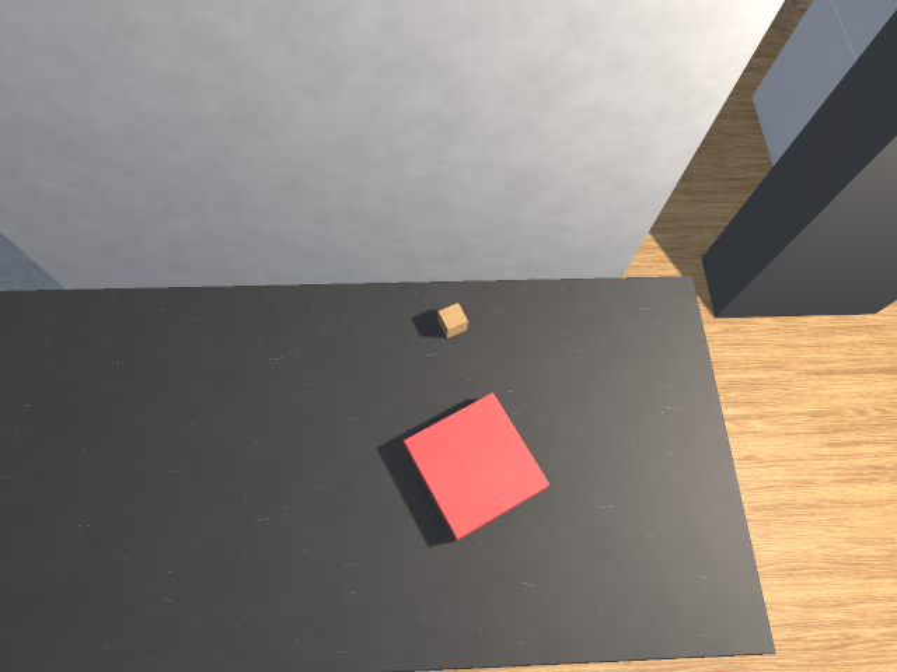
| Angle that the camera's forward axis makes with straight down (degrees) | 23 |
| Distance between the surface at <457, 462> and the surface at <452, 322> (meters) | 0.221 |
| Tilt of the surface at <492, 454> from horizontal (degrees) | 0 |
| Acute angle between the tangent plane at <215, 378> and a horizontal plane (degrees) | 0 |
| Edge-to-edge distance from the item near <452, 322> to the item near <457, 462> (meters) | 0.121 |
